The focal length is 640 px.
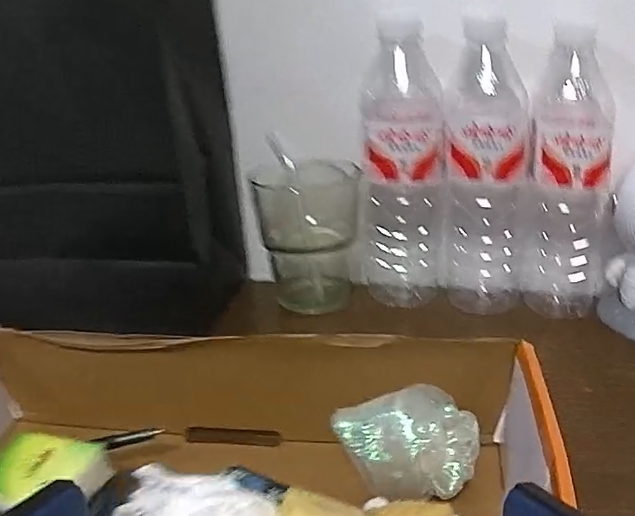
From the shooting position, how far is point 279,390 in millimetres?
355

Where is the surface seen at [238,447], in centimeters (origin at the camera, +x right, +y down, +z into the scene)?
(-4.6, 11.1, 36.5)

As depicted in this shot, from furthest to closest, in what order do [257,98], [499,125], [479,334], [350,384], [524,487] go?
1. [257,98]
2. [479,334]
3. [499,125]
4. [350,384]
5. [524,487]

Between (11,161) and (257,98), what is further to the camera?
(257,98)

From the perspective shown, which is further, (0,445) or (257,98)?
(257,98)

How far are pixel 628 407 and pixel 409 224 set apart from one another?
212 millimetres

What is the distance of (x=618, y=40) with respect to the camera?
0.441 metres

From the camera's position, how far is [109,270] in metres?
0.488

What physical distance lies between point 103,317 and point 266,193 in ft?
0.554

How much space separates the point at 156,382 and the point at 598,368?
0.301 metres

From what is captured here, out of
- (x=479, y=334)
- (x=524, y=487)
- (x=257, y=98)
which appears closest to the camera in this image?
(x=524, y=487)

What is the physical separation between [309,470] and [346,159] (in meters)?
0.279

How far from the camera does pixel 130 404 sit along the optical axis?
0.373 m

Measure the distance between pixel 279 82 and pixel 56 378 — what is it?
296mm

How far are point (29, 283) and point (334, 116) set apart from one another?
29.0 cm

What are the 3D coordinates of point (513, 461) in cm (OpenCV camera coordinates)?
(10.0, 10.0, 30.3)

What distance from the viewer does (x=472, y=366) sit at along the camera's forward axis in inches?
13.12

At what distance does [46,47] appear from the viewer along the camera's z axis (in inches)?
17.13

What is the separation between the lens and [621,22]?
435 mm

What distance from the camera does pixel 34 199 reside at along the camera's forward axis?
0.479 metres

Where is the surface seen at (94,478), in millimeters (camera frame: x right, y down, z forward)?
(-112, 109, 295)

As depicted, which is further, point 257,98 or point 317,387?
point 257,98

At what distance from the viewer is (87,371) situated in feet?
1.207
